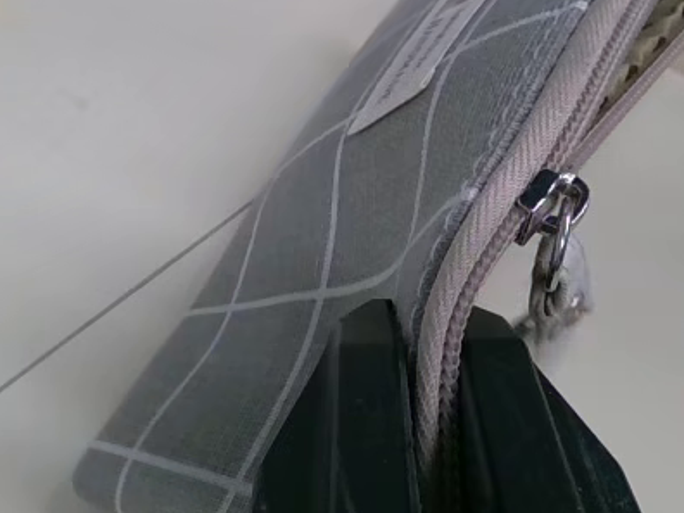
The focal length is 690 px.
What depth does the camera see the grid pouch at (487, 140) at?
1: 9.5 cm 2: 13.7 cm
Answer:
1: 9.5 cm
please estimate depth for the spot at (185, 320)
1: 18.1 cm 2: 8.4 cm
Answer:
1: 18.1 cm
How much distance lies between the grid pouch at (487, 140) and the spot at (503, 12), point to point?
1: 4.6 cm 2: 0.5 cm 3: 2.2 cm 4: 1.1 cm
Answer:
1: 4.6 cm
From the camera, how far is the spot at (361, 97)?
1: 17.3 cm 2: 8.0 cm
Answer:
1: 17.3 cm
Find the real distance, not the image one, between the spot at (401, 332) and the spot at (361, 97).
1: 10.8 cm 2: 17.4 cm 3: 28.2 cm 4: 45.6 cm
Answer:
1: 10.8 cm
